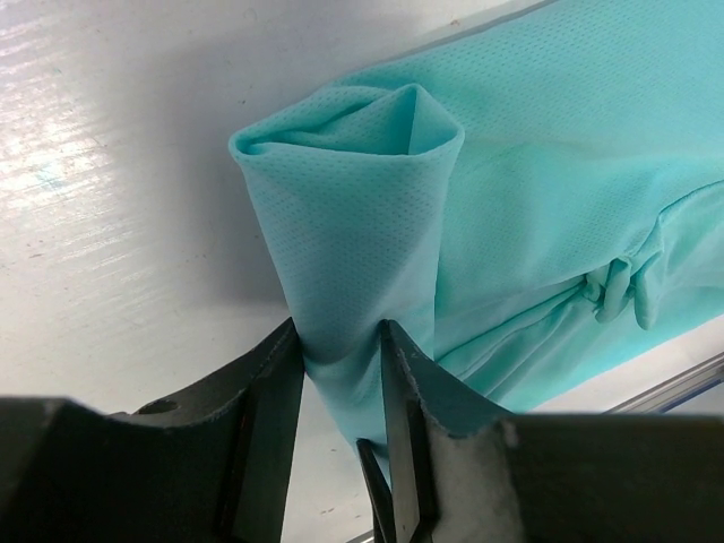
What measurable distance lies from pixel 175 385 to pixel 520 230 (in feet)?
0.447

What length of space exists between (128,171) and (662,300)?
263 mm

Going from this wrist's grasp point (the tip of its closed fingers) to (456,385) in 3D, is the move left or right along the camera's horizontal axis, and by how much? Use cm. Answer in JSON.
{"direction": "right", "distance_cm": 2.5}

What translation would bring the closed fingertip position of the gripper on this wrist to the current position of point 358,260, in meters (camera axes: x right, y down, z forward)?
(0.005, -0.021, -0.033)

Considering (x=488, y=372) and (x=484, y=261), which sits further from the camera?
(x=488, y=372)

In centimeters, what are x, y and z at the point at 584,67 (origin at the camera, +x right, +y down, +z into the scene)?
(6.4, -5.9, 12.5)

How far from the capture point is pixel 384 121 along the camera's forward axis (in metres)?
0.111

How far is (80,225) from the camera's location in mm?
108

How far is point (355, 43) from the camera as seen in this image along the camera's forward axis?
0.104 meters

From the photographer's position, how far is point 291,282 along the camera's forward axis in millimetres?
121

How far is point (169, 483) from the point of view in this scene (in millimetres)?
53

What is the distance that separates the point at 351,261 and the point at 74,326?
8.3 centimetres

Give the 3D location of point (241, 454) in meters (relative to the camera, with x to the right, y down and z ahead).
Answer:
(-0.019, 0.029, 0.072)

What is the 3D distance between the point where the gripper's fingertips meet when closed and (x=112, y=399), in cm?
8.4

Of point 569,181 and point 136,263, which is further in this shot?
point 569,181

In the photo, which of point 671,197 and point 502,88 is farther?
point 671,197

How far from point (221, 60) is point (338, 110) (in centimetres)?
2.9

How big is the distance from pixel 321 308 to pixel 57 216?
70 millimetres

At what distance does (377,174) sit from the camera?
3.97 inches

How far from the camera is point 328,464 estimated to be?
0.249 meters

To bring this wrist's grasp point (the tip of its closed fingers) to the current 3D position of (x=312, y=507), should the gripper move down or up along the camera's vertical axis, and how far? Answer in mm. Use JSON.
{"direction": "down", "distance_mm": 131}

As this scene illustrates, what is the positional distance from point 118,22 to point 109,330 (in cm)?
8.6

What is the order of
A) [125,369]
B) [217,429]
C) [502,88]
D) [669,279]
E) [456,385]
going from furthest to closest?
1. [669,279]
2. [125,369]
3. [502,88]
4. [456,385]
5. [217,429]

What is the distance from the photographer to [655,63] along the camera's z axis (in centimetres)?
13.4

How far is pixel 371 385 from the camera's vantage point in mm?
165

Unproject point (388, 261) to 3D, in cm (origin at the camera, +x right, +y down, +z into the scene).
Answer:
(0.8, -0.3, 11.8)

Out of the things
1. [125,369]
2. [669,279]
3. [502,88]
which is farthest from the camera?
[669,279]
